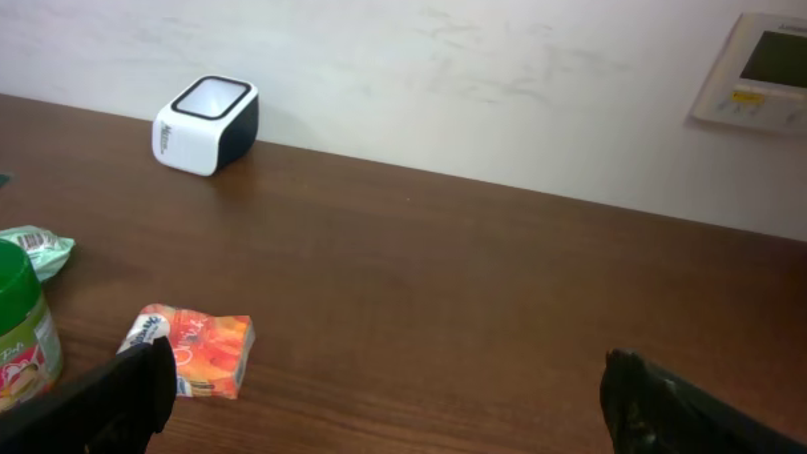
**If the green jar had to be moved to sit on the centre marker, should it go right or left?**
right

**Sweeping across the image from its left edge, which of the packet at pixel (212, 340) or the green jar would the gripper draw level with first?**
the green jar

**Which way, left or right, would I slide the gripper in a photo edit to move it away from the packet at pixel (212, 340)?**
right

